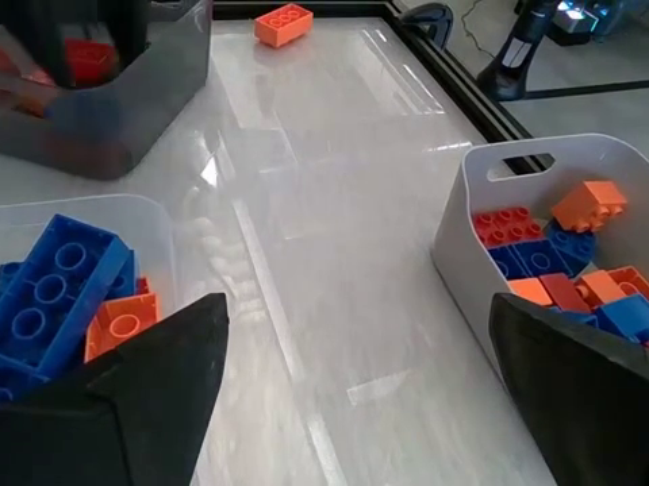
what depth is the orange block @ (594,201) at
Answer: 0.294 meters
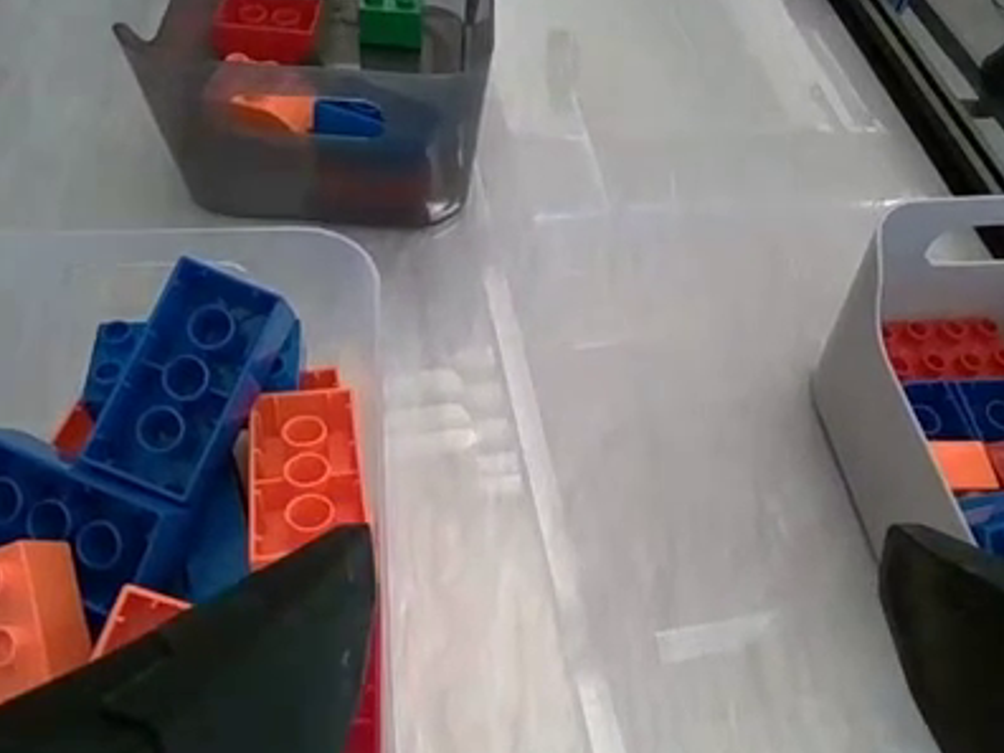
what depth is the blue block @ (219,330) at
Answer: 0.242 meters
